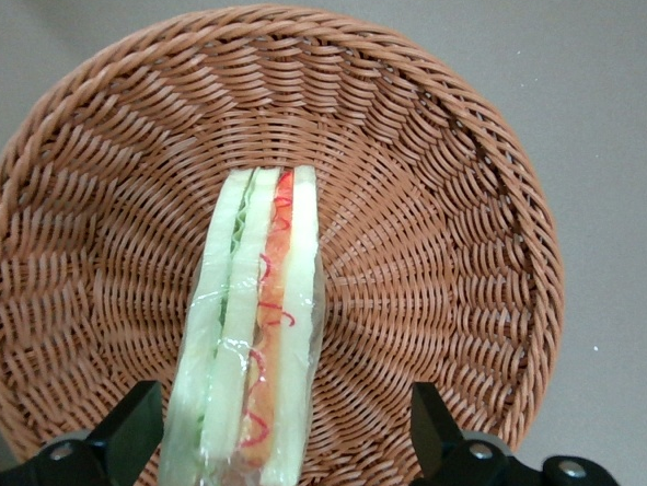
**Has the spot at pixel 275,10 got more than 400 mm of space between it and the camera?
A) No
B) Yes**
A

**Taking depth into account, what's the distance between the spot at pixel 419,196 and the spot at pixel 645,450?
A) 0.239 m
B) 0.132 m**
A

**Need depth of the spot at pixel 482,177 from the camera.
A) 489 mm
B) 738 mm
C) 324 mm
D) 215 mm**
D

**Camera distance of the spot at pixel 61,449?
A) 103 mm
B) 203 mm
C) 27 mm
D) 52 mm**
A

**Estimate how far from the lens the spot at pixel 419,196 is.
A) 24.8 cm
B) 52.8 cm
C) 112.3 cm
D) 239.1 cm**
A

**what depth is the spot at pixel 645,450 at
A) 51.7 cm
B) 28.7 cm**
B

